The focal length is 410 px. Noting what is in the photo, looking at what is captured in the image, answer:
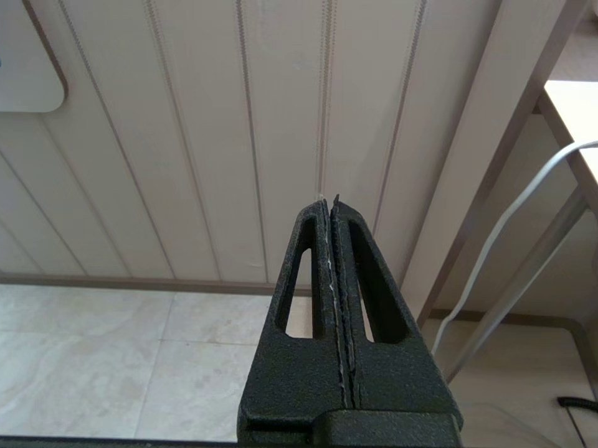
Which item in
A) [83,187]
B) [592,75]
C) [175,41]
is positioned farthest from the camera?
[83,187]

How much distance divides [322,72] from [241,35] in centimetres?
12.2

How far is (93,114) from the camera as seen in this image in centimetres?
62.4

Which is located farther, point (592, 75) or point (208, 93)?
point (208, 93)

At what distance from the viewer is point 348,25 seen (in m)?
0.527

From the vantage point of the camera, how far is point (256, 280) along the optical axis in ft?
3.148

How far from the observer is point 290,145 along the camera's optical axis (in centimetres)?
66.9

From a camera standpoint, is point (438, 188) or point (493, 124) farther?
point (438, 188)

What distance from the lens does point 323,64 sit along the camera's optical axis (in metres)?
0.565

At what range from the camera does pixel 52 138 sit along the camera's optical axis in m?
0.658

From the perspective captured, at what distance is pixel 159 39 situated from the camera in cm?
54.1

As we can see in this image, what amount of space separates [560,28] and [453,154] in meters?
0.289

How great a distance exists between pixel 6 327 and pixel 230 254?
55.0cm

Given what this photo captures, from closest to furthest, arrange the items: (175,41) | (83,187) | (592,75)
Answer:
1. (592,75)
2. (175,41)
3. (83,187)

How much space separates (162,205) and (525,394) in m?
0.893

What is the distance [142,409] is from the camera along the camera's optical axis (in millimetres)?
790

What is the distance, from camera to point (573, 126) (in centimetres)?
35.0

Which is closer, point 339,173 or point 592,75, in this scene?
point 592,75

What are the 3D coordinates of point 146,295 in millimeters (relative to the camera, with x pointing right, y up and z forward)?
(-368, -173, 957)

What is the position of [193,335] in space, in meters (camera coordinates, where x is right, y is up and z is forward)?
(-0.240, -0.254, 0.899)

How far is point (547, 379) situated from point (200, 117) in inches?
37.18

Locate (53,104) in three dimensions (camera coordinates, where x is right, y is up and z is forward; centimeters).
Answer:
(-37.2, 18.1, 60.0)

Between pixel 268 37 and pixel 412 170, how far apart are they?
32.6 cm
